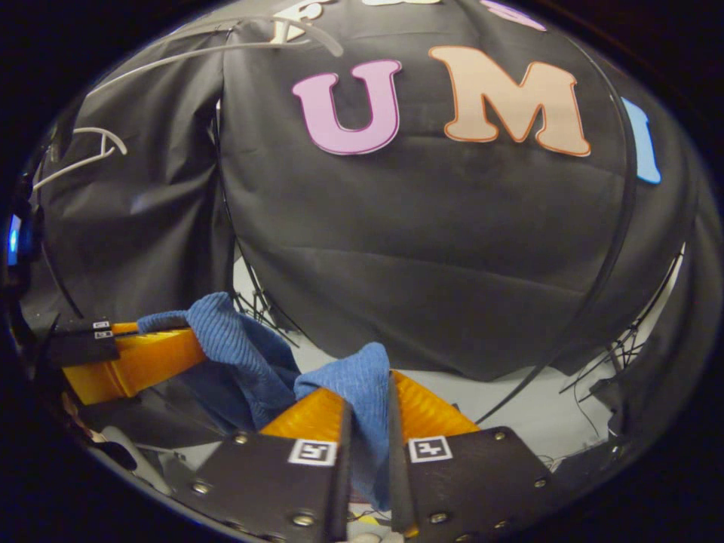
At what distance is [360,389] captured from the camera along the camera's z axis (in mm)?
114

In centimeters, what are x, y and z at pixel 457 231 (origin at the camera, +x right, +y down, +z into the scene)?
(24.0, -11.7, 56.6)

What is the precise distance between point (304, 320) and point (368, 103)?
94.6 centimetres

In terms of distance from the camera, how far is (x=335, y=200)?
63.6cm

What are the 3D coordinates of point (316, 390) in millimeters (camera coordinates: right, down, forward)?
(-25, 74, 116)

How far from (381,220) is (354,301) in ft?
1.14

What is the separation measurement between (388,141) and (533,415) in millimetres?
1566

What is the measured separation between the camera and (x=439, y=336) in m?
0.81

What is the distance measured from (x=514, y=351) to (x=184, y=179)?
133.8 centimetres

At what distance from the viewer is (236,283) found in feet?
3.30

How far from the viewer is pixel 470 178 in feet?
1.57

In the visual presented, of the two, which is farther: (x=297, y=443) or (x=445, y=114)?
(x=445, y=114)

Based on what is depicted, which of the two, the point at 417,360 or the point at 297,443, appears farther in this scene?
the point at 417,360

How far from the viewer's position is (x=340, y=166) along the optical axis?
1.889 ft

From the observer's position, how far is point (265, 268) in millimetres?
886

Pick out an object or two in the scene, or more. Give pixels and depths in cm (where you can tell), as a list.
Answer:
- white hanger (104,144)
- blue garment (236,354): 12.2 cm
- black rail (624,222)

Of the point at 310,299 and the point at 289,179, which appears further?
the point at 310,299

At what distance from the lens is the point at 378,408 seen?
104mm
